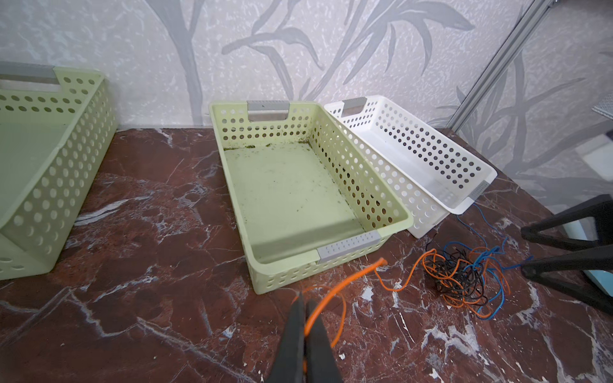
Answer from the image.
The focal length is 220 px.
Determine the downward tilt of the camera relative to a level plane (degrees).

45

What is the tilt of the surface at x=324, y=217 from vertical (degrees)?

89

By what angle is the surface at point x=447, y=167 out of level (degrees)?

87

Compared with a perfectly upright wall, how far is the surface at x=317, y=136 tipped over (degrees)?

4

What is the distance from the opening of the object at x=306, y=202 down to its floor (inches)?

3.2

